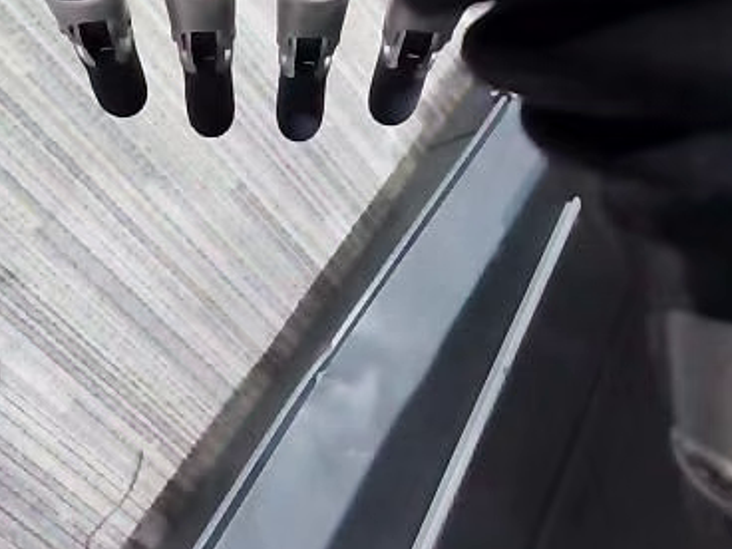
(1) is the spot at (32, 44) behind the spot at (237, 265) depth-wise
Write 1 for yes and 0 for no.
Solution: 0
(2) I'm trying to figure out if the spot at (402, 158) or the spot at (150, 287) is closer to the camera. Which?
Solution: the spot at (150, 287)
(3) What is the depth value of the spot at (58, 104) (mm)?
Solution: 539 millimetres
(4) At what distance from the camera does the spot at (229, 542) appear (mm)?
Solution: 462 millimetres
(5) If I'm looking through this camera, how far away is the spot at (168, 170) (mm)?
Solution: 606 millimetres
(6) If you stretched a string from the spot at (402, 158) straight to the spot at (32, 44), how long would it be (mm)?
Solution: 468 millimetres
